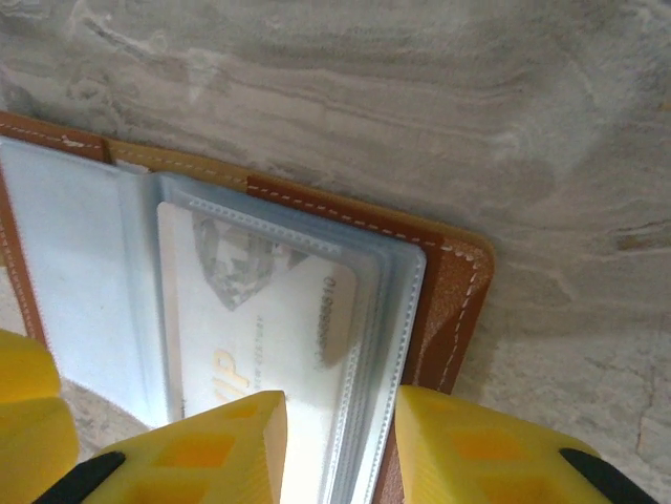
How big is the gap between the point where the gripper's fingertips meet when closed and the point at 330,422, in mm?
13

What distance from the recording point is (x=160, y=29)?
0.310 feet

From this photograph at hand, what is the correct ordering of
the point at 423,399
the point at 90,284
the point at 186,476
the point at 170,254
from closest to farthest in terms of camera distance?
the point at 186,476
the point at 423,399
the point at 170,254
the point at 90,284

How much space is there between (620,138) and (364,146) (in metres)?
0.044

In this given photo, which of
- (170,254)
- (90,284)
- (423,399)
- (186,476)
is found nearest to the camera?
(186,476)

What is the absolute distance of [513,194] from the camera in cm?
7.5

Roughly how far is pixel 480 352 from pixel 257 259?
0.054 meters

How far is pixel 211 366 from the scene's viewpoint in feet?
0.383

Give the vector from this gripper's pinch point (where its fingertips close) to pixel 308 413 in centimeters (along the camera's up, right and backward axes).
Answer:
(-0.6, -0.8, -1.2)

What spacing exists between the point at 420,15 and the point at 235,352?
8.9 cm

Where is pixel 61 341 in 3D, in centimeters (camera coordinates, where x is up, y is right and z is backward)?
(-3.4, -10.6, -15.6)

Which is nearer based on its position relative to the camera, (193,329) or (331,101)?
(331,101)

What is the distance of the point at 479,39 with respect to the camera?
6.8cm

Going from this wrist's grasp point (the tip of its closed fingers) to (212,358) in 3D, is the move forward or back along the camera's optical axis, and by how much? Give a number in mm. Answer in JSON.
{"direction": "forward", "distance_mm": 22}

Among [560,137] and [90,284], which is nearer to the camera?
[560,137]

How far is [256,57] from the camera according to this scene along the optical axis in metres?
0.087

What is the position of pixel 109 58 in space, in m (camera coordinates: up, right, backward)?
(0.050, -0.059, -0.105)

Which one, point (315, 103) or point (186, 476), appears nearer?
point (186, 476)

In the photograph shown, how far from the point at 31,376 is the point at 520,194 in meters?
0.109

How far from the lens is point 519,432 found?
68mm

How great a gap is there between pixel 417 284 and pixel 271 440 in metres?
0.042

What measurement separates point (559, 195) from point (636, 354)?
0.112 ft

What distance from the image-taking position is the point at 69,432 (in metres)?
0.078

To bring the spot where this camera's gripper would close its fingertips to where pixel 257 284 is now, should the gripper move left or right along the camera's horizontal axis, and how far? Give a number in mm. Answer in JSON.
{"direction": "left", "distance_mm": 20}

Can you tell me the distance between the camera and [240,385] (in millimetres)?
114

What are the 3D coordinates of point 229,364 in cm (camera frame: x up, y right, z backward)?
(-3.1, -3.0, -11.3)

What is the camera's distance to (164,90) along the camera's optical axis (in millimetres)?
101
